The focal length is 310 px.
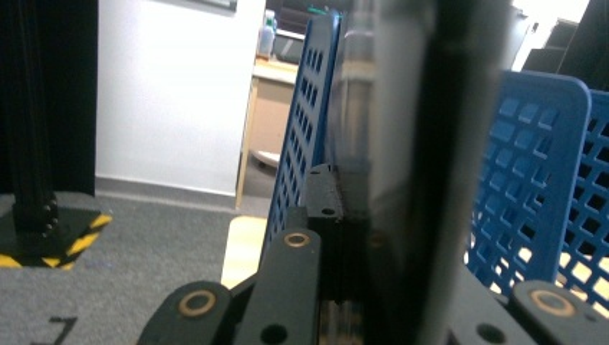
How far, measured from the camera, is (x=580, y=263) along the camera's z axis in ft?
0.855

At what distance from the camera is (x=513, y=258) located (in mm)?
221

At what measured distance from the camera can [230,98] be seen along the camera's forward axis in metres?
1.385

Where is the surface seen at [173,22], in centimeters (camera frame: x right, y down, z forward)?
(-52.4, -59.7, 123.3)

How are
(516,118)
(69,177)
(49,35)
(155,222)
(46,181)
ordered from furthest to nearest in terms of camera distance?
(155,222)
(69,177)
(46,181)
(49,35)
(516,118)

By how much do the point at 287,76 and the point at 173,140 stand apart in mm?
599

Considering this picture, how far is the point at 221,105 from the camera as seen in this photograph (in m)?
1.391

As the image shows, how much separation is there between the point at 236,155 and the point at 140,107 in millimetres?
464

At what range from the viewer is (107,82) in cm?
128.9

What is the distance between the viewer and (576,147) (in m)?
0.190

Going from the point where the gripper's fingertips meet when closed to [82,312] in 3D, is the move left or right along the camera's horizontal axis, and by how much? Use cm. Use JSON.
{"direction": "left", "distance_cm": 66.2}

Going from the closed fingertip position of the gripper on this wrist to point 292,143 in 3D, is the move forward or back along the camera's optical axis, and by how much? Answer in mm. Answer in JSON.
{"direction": "forward", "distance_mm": 109}

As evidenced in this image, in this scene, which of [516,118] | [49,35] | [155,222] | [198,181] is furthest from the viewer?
[198,181]

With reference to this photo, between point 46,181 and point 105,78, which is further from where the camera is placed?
point 105,78

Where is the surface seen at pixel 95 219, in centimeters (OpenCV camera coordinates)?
(-87.0, 19.8, 128.5)

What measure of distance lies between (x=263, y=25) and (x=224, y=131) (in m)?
0.494

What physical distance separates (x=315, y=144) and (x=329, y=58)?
0.147 ft

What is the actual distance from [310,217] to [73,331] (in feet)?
3.560

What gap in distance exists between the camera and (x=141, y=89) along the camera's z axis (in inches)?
51.88

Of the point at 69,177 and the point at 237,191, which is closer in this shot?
the point at 69,177

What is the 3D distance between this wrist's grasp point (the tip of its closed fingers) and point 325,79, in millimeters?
73

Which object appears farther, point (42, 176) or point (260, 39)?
point (260, 39)

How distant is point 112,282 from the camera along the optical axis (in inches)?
40.35

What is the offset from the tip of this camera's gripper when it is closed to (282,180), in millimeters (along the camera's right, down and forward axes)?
(-28, 0, 133)

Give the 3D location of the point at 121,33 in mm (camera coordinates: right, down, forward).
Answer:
(-728, -548, 1225)

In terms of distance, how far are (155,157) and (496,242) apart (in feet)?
4.843

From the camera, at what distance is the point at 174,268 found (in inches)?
45.05
